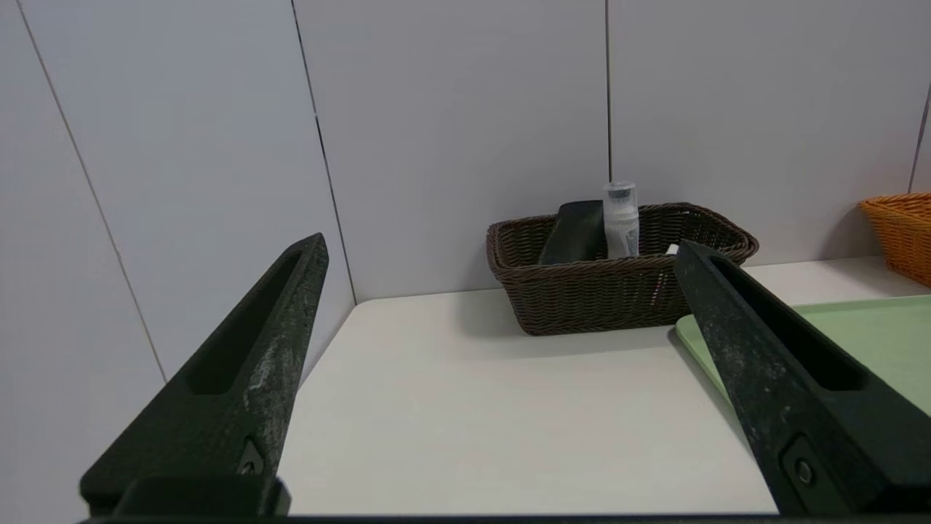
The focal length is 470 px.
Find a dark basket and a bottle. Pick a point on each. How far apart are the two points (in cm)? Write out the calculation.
Dark basket: pixel (599, 295), depth ≈ 52.9 cm
Bottle: pixel (622, 217), depth ≈ 54.5 cm
Offset in the image plane ≈ 9.5 cm
Depth offset = 54.5 - 52.9 = 1.6 cm
Total distance = sqrt(offset in the image plane^2 + depth offset^2) = sqrt(9.5^2 + 1.6^2) = 9.6 cm
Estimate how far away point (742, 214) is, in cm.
66.1
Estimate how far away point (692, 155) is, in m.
0.639
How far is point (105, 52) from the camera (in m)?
0.304
